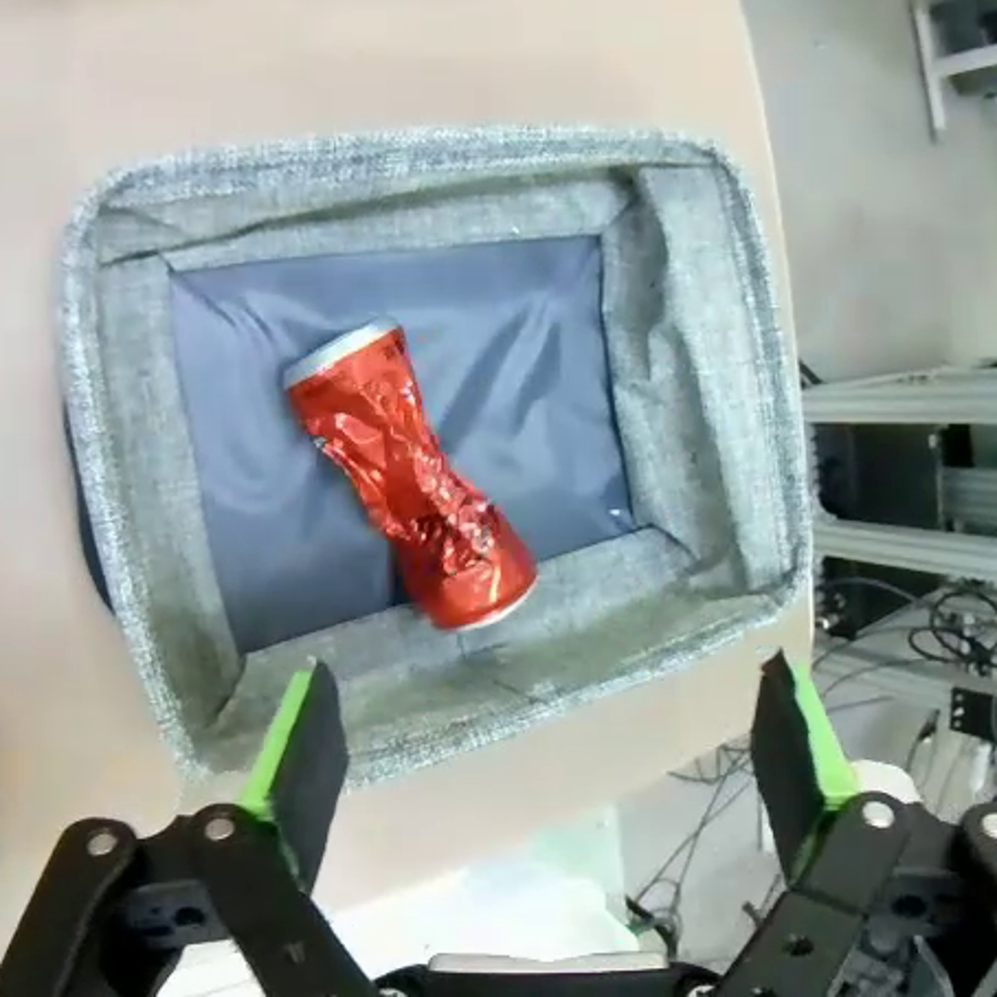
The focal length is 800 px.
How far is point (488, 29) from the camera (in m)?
0.355
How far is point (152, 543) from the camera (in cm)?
29.1
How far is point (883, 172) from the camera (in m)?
1.948
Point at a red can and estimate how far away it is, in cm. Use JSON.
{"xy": [409, 475], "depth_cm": 29.8}
